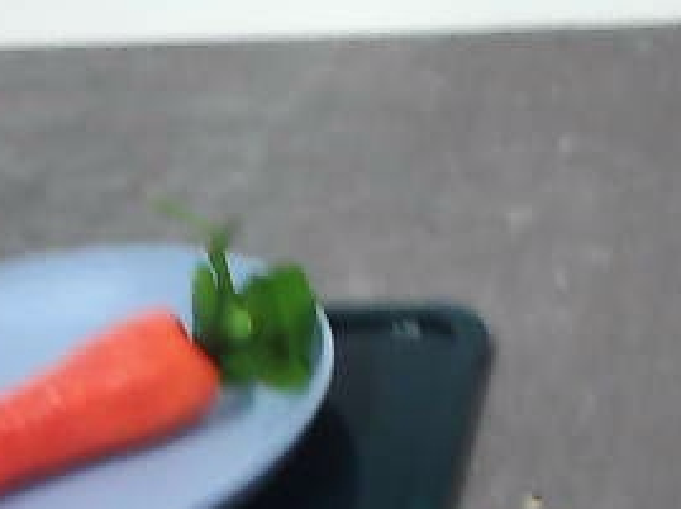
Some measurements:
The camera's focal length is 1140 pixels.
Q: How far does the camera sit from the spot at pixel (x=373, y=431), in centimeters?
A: around 38.9 centimeters
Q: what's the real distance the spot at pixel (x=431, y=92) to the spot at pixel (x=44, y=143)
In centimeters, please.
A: around 22.2 centimeters
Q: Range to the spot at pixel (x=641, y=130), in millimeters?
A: around 593 millimeters
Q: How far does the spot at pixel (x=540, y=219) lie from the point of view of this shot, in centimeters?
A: around 52.1 centimeters
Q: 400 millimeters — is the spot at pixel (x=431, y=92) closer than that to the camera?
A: no
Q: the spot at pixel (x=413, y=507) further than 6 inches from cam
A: yes
